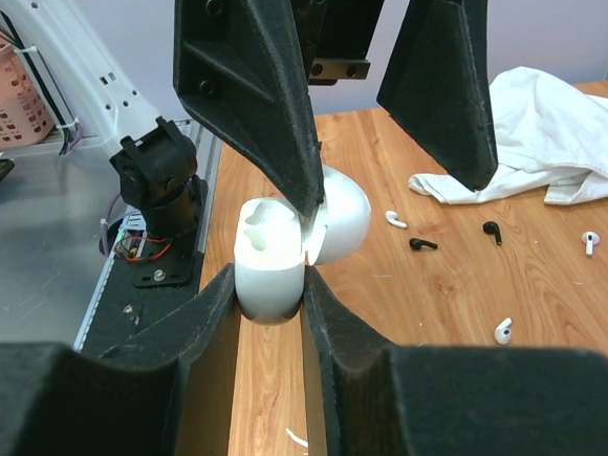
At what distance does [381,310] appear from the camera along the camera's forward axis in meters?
0.430

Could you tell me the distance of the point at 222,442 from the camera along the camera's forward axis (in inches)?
3.97

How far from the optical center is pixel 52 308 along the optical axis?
467 millimetres

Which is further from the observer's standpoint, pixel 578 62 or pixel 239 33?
pixel 578 62

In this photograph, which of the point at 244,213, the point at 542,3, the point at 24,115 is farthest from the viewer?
the point at 24,115

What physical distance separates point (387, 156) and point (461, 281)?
25.0cm

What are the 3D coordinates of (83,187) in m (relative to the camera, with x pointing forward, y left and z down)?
(0.645, 0.359, -0.066)

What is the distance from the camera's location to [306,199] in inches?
4.72

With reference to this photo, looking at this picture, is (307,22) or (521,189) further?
(521,189)

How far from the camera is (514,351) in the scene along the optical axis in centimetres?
3.5

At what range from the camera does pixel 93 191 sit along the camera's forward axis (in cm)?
63.5

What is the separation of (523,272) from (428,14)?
0.367m

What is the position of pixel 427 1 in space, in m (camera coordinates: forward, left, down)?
(0.164, -0.050, -0.092)

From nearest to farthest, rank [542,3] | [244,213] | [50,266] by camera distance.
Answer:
[244,213], [50,266], [542,3]

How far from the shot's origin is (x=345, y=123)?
2.334 feet

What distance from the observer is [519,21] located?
2.232 feet

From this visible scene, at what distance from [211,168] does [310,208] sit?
55.7 centimetres

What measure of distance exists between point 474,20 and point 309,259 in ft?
0.372

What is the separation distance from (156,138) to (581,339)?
1.540 ft

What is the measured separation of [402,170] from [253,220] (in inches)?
20.17

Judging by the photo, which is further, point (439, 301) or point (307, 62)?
point (439, 301)

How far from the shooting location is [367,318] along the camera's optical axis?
42.5 cm

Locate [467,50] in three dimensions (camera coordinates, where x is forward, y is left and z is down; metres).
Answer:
(0.152, -0.061, -0.066)
